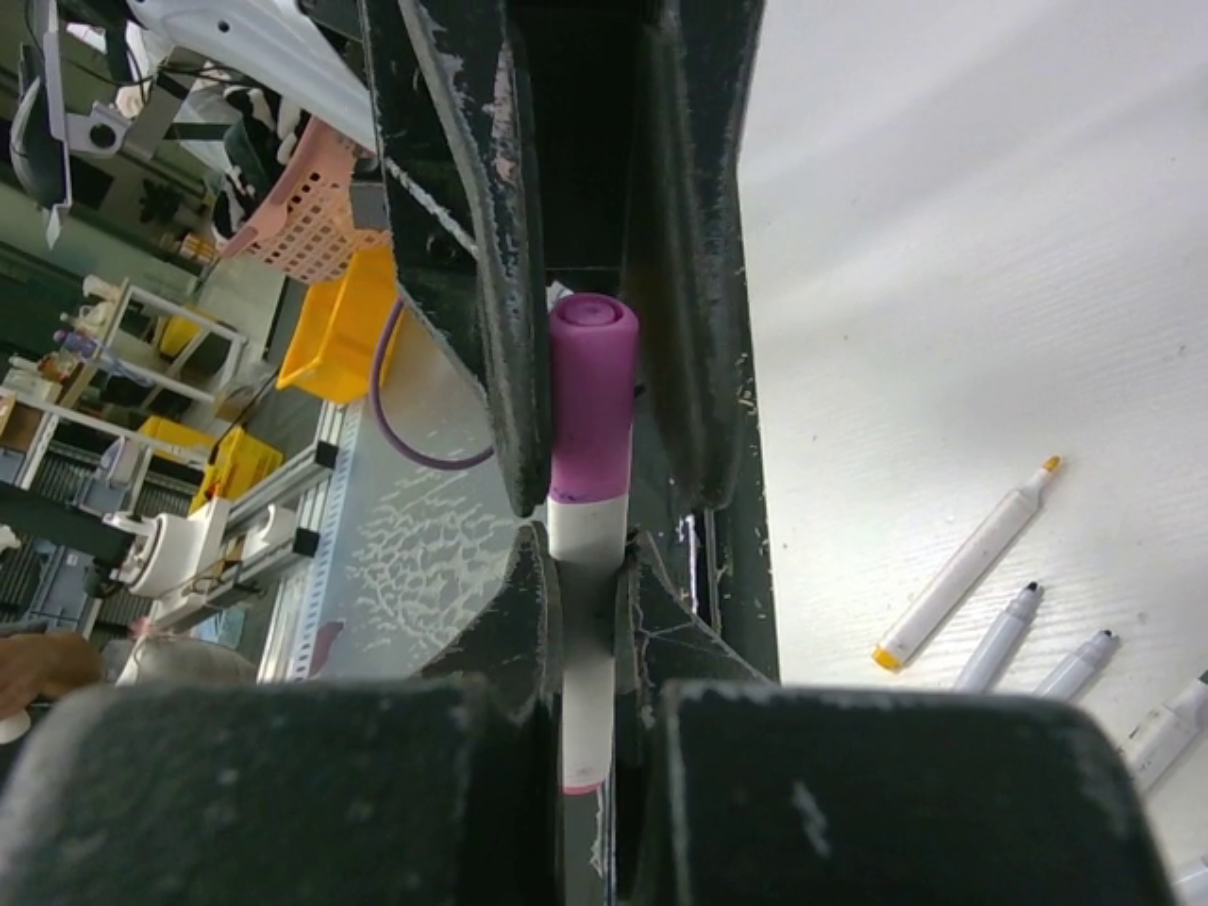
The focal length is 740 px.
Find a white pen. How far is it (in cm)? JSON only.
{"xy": [1016, 508], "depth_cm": 29.9}
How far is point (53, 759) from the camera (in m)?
0.033
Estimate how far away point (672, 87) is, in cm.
9.9
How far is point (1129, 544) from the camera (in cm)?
27.0
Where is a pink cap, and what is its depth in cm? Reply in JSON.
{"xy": [593, 329], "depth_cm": 9.5}
